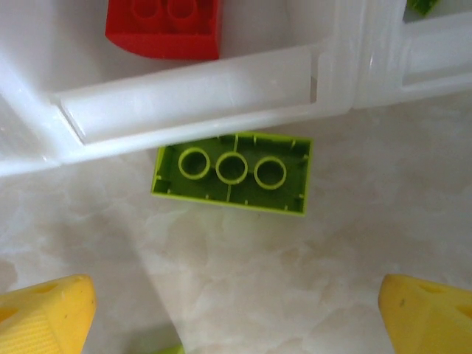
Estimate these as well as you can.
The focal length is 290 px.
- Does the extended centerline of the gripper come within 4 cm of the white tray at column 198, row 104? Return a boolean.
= False
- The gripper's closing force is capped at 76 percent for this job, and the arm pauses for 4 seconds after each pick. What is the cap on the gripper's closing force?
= The closing force is capped at 76 percent.
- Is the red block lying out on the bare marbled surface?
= No, it isn't.
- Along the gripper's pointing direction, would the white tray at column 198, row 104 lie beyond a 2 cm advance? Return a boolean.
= True
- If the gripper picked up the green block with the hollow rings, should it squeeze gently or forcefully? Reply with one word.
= Gently
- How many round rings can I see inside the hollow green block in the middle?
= Three rings
